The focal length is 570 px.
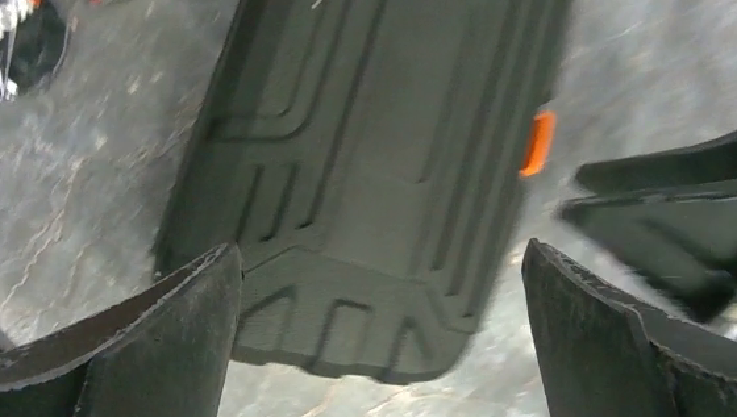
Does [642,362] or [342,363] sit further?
[342,363]

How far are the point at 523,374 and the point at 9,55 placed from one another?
31.1cm

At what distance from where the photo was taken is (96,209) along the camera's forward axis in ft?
0.79

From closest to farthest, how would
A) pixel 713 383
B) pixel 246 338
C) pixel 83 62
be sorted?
pixel 713 383 < pixel 246 338 < pixel 83 62

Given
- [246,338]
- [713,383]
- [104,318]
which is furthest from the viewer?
[246,338]

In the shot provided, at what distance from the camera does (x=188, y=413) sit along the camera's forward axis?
0.11 meters

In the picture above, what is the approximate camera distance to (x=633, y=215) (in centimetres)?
24.7

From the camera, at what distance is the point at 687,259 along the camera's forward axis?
243mm

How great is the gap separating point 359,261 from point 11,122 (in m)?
0.15

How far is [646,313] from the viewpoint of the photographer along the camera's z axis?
0.312ft

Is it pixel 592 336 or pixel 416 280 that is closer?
pixel 592 336

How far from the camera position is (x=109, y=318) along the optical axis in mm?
96

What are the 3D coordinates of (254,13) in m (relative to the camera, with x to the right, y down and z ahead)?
(-0.041, -0.071, 0.207)

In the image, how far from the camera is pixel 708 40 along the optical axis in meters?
0.41

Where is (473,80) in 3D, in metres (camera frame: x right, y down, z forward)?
(0.044, -0.054, 0.237)

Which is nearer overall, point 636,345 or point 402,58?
point 636,345

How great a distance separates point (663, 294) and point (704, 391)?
0.21m

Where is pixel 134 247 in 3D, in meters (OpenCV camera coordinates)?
(-0.100, 0.017, 0.249)

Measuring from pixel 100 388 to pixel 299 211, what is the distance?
13.8 cm

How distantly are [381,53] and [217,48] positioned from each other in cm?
8.3

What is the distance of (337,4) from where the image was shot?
210 mm

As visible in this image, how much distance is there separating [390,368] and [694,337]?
16.2 centimetres

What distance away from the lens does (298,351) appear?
0.22m
